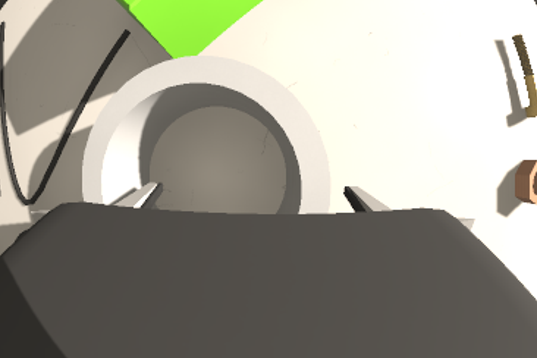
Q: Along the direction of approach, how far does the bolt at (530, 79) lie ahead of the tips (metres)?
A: ~0.030 m
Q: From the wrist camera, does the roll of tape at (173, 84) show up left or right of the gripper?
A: left
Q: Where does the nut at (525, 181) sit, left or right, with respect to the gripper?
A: right
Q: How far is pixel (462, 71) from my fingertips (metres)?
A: ~0.166 m
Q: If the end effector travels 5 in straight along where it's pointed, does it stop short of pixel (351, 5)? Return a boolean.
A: false
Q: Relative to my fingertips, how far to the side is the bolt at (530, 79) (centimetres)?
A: 22.8 cm right
